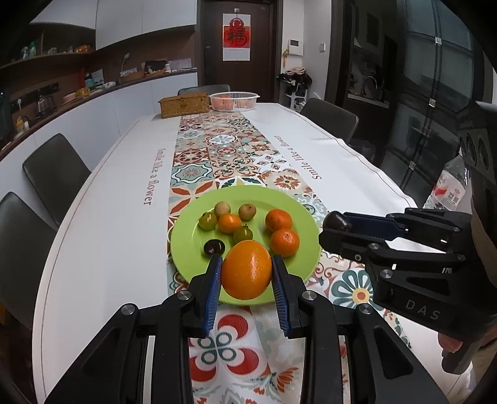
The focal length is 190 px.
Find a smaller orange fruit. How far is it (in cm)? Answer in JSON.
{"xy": [228, 222], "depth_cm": 27.5}
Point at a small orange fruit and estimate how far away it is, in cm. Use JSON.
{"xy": [245, 269], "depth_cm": 10.3}
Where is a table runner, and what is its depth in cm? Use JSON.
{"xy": [245, 362], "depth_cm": 15.8}
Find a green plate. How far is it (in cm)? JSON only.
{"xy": [189, 239], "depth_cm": 26.5}
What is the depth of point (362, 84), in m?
1.93
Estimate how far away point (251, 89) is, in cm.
202.8
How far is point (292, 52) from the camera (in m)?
1.62
